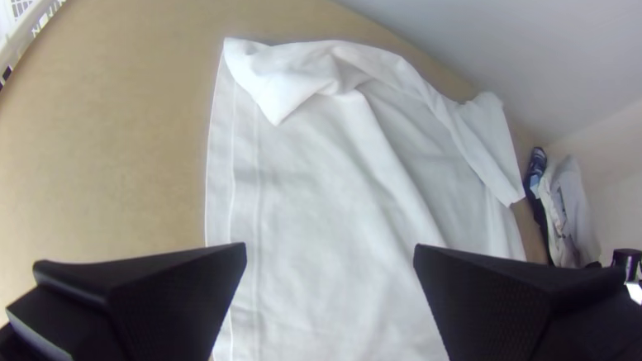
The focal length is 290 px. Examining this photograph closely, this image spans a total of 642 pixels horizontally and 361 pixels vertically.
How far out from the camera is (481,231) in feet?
1.248

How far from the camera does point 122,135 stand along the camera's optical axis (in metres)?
0.200

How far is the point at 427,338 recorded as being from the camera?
10.91 inches

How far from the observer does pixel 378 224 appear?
11.55 inches

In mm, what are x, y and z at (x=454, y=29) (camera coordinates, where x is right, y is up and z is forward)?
(323, 371, 572)

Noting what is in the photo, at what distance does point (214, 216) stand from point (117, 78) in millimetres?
166

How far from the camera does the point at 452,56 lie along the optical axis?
0.656 meters

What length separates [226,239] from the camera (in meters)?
0.219

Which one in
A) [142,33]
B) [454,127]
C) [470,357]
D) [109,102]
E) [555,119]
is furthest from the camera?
[555,119]

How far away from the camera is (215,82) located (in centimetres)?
25.8

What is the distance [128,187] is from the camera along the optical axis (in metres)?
0.192

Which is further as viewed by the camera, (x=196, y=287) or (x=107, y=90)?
(x=107, y=90)

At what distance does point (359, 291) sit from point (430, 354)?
5.29 inches

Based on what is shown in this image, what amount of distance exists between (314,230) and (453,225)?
20.7 centimetres

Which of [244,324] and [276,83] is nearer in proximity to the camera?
[244,324]

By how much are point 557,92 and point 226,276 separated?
1043 millimetres

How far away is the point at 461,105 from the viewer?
17.58 inches

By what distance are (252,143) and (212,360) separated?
19.3cm

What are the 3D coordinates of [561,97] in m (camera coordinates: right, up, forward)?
(0.809, 0.282, 0.676)

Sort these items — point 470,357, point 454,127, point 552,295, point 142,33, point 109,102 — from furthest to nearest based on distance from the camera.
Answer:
1. point 454,127
2. point 142,33
3. point 109,102
4. point 470,357
5. point 552,295

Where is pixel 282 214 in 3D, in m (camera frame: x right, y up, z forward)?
(-0.034, -0.030, 0.248)

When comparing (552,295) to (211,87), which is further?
(211,87)

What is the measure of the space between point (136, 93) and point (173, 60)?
0.175 ft
